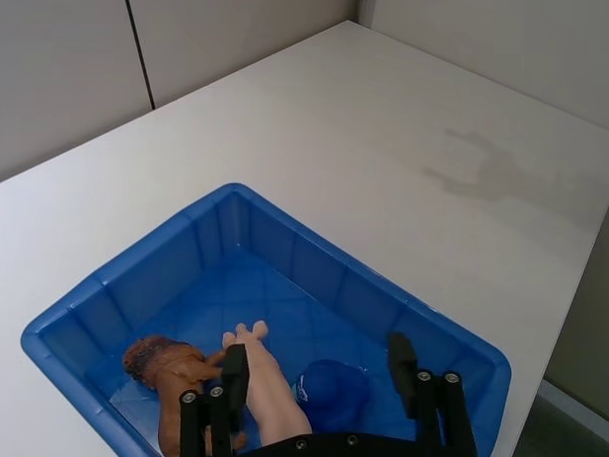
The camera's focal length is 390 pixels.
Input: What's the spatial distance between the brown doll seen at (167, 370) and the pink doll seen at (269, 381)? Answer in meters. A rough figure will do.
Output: 0.07 m
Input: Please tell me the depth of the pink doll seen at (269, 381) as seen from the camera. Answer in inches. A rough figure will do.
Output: 10 in
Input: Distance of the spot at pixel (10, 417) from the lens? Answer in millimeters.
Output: 258 mm
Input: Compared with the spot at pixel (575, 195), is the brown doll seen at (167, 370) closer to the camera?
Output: yes
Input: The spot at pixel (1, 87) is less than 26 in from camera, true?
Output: yes
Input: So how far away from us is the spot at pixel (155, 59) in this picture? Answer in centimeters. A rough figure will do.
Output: 46 cm
